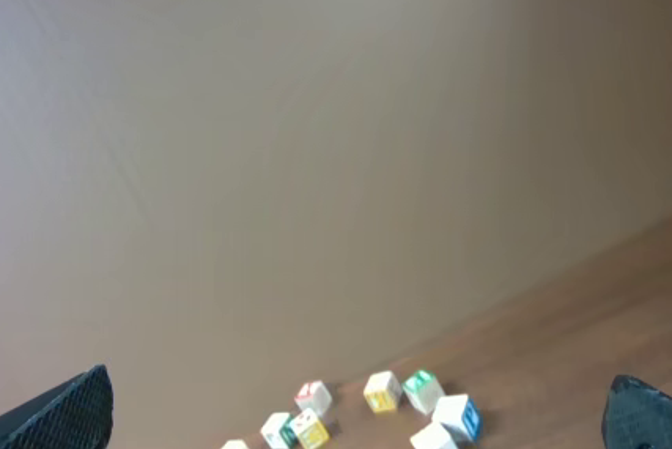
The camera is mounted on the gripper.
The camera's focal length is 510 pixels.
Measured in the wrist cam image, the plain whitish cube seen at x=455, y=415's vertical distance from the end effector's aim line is 290 mm down.
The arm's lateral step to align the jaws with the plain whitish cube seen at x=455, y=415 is 86 mm right.
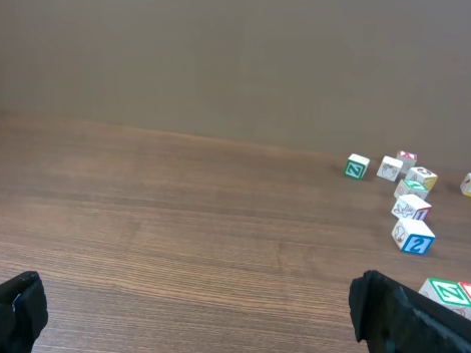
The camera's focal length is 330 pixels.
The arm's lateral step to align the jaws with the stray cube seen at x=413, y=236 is 249 mm right.
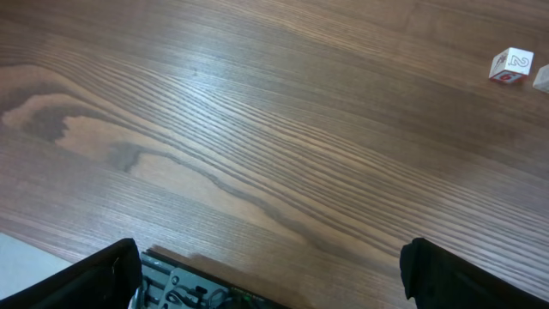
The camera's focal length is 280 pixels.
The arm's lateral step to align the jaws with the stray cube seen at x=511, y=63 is 295 mm right.
